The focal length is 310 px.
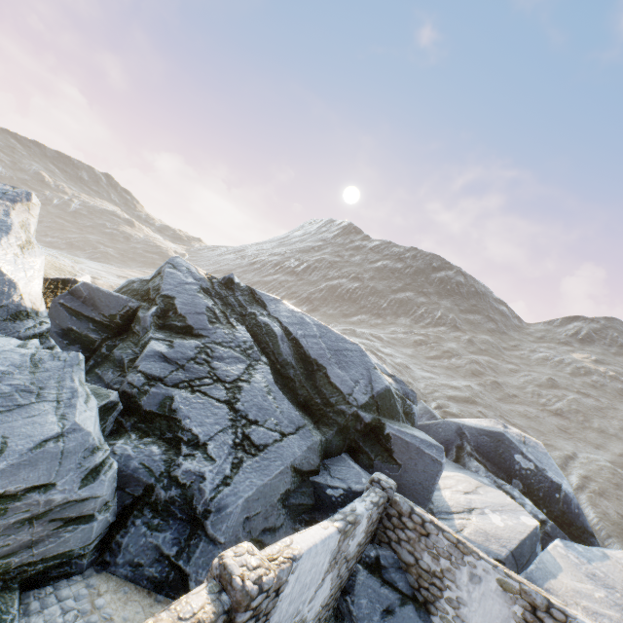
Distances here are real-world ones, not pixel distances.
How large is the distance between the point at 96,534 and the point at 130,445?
1881mm

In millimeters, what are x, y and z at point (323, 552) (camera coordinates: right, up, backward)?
(231, -4580, -5922)

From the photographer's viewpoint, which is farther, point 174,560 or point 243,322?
point 243,322

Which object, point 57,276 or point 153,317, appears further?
point 57,276

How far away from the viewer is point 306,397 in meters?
12.1

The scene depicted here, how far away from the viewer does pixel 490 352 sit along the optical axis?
216ft

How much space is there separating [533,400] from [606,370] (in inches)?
1176

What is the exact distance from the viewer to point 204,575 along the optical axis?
670cm

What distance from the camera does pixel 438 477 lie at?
11.0 meters

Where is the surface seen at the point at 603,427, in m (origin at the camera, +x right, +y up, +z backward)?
(40.33, -16.09, -43.09)

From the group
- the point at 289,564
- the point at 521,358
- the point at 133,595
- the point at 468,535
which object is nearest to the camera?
the point at 289,564

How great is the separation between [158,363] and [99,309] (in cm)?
505

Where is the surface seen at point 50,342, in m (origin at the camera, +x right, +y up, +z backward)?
(-8.16, -0.96, -9.73)

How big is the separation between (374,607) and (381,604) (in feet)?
0.68

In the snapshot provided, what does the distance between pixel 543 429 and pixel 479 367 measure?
16.1 m

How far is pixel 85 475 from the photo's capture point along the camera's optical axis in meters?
6.04

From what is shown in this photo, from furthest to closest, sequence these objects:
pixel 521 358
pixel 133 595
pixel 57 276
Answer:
pixel 521 358
pixel 57 276
pixel 133 595

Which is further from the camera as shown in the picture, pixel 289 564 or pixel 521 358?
pixel 521 358

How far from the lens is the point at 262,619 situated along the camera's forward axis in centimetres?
458

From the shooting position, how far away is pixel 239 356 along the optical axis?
11.4m

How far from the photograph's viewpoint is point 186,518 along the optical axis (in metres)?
7.29

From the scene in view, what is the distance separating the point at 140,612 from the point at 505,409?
4759 centimetres

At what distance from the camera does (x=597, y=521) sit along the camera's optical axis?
24.4 meters
